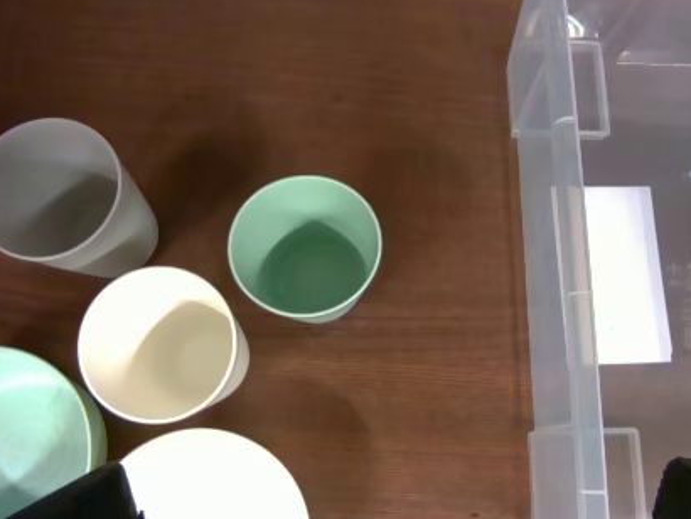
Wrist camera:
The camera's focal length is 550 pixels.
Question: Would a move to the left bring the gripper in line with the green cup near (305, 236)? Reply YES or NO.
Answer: YES

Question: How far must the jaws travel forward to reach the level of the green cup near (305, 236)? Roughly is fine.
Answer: Estimated 0.27 m.

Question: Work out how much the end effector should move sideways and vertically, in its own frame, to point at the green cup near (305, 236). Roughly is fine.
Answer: It's 0.06 m left and 0.05 m down in the gripper's frame.

